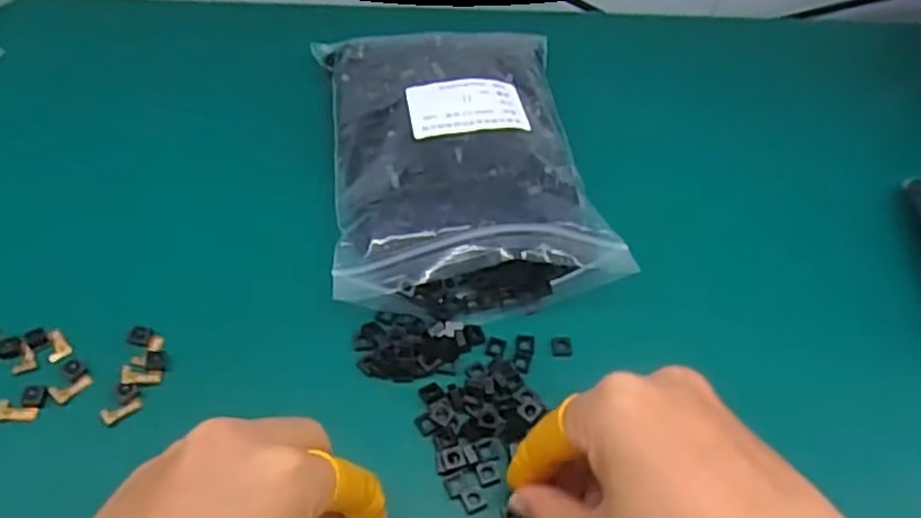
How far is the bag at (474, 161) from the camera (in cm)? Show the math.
Edge pixels: (331, 268), (638, 268)
Real size ≈ 16.0 cm
Apparent size = 638 - 331 = 307 px
Focal length ≈ 740 px
Distance = focal length × real size / apparent size = 740 × 16.0 / 307 = 38.6 cm
